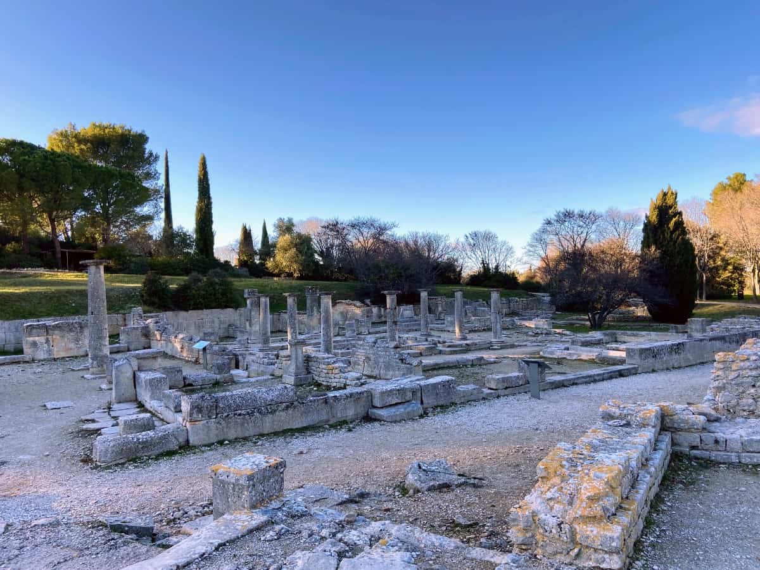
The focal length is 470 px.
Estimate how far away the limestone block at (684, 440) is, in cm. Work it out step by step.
Opposite edges: (672, 438), (700, 440)
Physical size ≈ 38.9 cm
Apparent size = sqrt((700 - 672)^2 + (440 - 438)^2) = 28 px
Depth = focal length * physical size / apparent size = 470 * 38.9 / 28 = 653.0 cm
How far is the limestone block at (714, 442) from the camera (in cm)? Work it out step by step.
Opposite edges: (700, 441), (725, 441)
Physical size ≈ 34.2 cm
Apparent size = 725 - 700 = 25 px
Depth = focal length * physical size / apparent size = 470 * 34.2 / 25 = 643.0 cm
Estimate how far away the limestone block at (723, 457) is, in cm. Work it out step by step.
Opposite edges: (711, 456), (739, 458)
Physical size ≈ 37.0 cm
Apparent size = sqrt((739 - 711)^2 + (458 - 456)^2) = 28 px
Depth = focal length * physical size / apparent size = 470 * 37.0 / 28 = 621.1 cm
